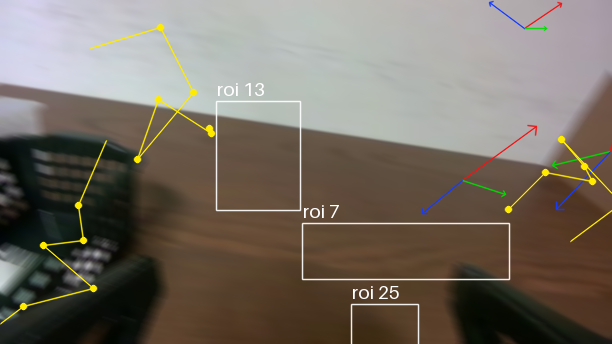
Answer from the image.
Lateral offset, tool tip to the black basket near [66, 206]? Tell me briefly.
Just about 24.7 centimeters left.
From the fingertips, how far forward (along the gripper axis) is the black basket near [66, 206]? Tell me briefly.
About 20.1 centimeters along the axis.
